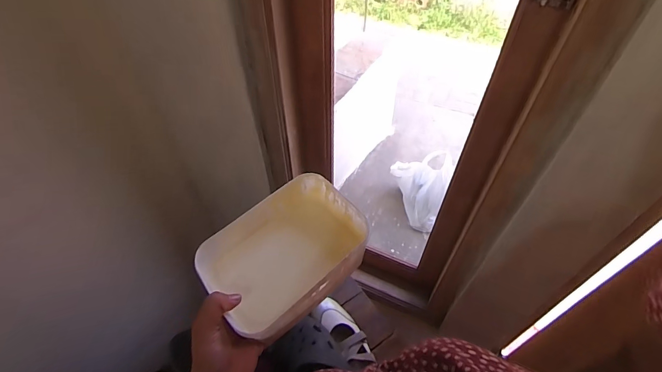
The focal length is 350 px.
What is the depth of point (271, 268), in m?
0.411
